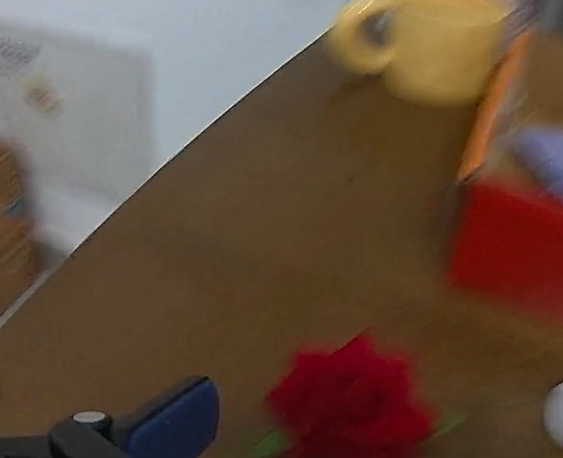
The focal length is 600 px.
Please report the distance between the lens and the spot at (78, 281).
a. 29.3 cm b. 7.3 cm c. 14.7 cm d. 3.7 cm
a. 29.3 cm
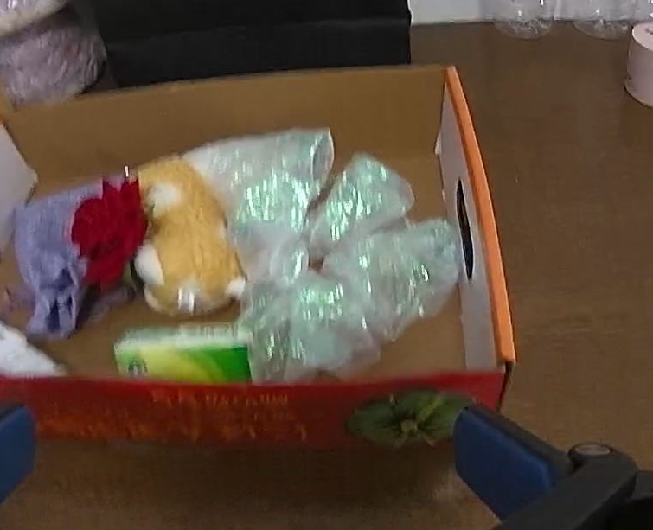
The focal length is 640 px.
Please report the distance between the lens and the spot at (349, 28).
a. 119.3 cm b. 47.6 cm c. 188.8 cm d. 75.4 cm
b. 47.6 cm
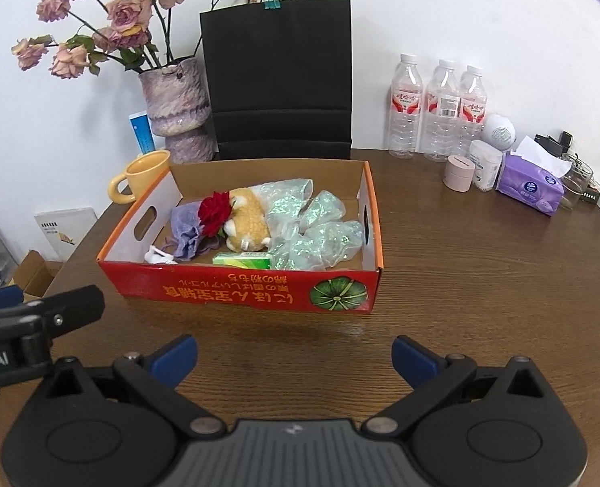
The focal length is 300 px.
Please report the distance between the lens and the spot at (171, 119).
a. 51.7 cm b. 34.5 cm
a. 51.7 cm
